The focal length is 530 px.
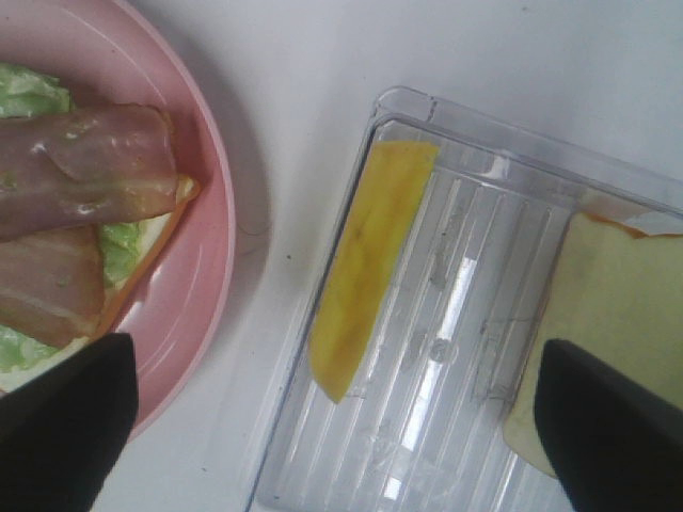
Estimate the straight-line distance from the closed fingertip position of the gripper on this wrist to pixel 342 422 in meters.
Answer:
0.133

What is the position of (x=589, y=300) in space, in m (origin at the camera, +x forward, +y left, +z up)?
(0.213, -0.098, -0.025)

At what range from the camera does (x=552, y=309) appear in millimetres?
234

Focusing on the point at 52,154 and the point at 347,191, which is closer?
the point at 52,154

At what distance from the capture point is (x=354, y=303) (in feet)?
0.525

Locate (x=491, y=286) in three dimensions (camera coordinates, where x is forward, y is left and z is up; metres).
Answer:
(0.243, -0.068, -0.023)

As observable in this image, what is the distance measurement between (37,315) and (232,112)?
10.9 cm

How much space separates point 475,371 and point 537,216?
0.076m

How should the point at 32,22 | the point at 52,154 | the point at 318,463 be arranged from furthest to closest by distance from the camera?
the point at 318,463 → the point at 32,22 → the point at 52,154

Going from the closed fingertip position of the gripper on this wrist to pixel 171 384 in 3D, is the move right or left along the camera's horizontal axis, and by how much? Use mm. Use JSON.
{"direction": "left", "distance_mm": 66}

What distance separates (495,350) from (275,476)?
11.5 centimetres

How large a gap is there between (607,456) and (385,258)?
0.075 m

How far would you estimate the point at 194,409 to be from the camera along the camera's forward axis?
23.6 centimetres

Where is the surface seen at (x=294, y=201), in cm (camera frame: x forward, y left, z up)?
(23.4, 2.1, 1.6)

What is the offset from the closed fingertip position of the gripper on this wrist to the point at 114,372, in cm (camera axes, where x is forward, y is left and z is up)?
(-1.4, 4.5, 0.4)

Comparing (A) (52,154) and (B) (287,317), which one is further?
(B) (287,317)

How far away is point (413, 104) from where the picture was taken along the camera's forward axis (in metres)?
0.229

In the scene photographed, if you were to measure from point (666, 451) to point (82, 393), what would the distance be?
95mm

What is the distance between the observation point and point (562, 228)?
243 mm

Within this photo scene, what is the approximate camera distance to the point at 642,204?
8.18 inches

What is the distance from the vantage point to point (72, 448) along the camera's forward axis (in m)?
0.092

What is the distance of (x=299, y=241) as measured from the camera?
235 mm

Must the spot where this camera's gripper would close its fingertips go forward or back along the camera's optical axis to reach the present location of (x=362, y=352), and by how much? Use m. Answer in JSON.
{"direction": "forward", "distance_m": 0.035}

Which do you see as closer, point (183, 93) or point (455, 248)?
point (183, 93)

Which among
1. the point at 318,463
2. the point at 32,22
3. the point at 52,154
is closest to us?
the point at 52,154

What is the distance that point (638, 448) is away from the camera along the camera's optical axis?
87 mm

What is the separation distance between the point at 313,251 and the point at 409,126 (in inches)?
2.68
